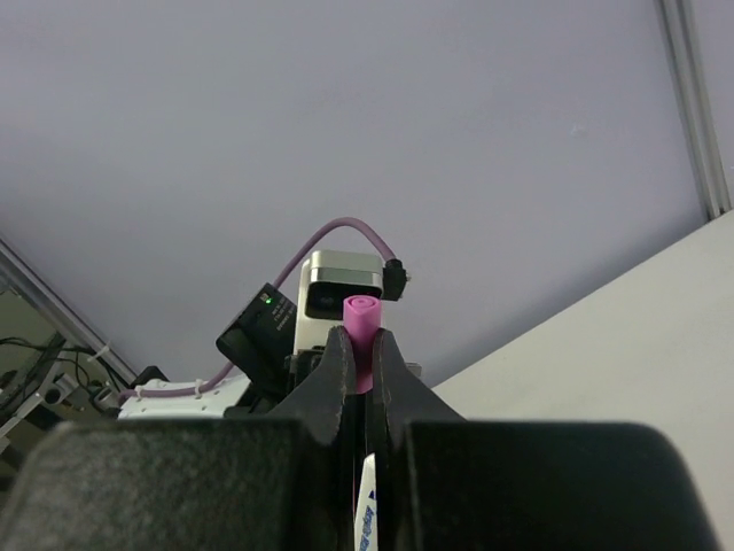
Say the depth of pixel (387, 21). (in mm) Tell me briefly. I'd estimate 618mm.
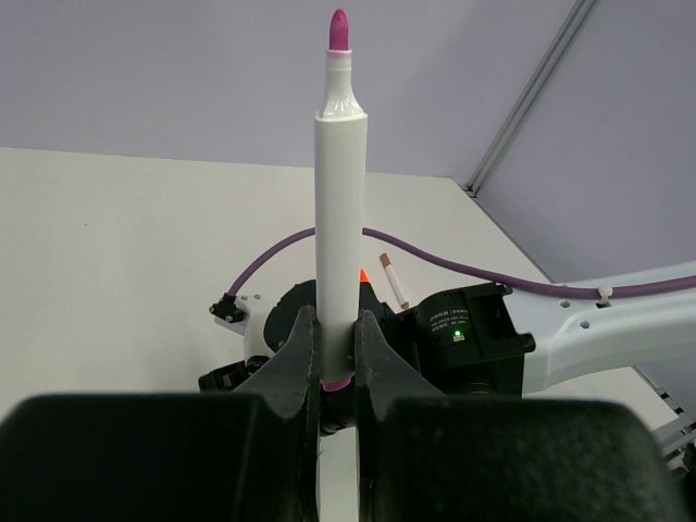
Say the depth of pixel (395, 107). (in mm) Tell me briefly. I'd estimate 884mm.
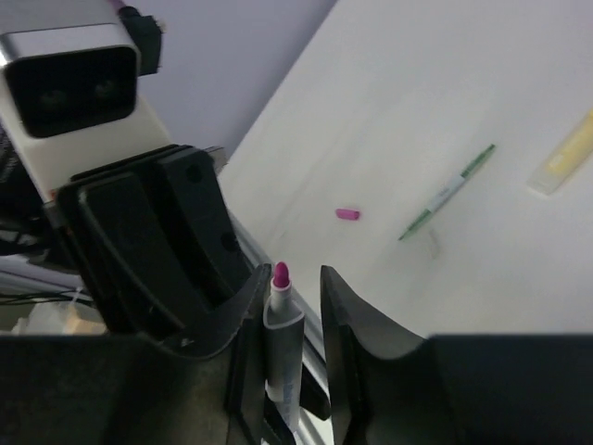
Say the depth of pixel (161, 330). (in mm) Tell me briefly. I'd estimate 139mm.
